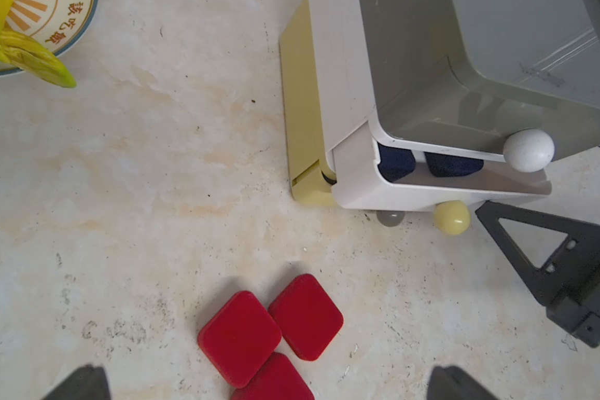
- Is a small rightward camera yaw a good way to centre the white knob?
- Yes
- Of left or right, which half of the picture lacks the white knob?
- Left
